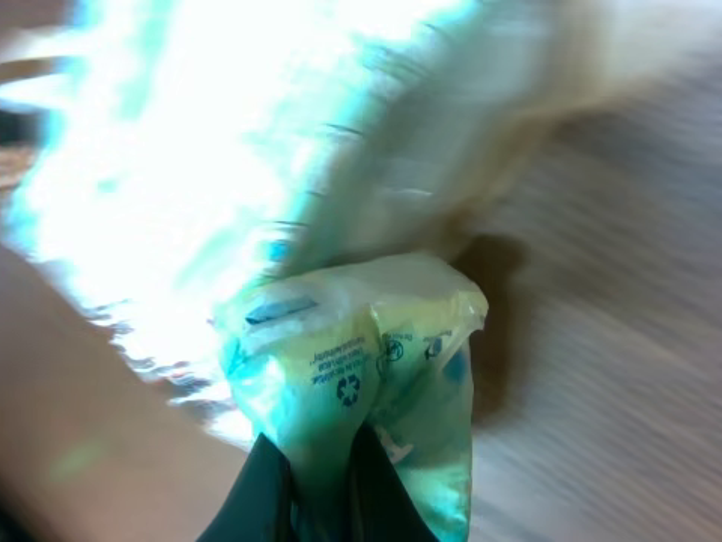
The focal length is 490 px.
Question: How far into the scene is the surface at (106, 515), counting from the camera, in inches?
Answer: 9.3

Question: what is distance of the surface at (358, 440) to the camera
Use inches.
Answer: 3.2

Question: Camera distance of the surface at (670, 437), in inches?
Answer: 4.8

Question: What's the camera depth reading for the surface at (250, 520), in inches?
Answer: 2.3

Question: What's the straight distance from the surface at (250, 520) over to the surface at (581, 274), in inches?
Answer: 3.8

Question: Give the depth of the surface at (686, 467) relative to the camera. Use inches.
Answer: 4.8

